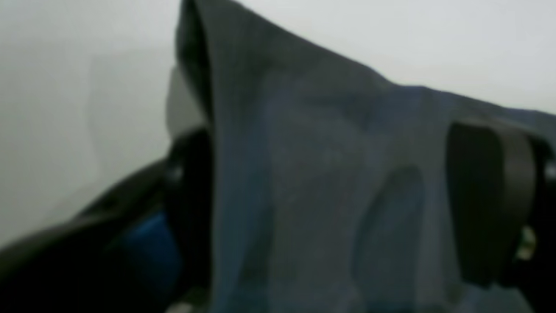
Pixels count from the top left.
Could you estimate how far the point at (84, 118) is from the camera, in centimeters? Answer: About 12.0 centimeters from the camera.
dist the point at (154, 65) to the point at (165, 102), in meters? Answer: Around 0.011 meters.
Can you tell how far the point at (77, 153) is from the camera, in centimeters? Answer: Roughly 12.0 centimeters from the viewpoint.
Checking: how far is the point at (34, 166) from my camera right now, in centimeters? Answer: Depth: 11.9 centimeters.
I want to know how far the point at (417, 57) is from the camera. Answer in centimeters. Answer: Somewhere near 14.0 centimeters.
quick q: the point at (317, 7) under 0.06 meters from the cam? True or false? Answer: False.
